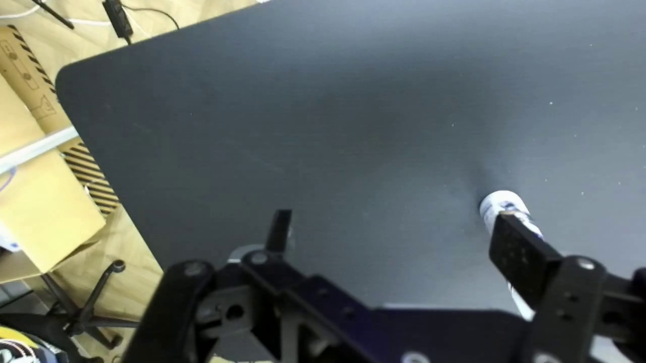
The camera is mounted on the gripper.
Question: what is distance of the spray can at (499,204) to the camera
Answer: 51.1 centimetres

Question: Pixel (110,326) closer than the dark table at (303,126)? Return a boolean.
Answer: false

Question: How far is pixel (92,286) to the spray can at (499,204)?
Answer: 268.1 centimetres

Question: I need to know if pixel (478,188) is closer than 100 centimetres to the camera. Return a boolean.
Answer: true

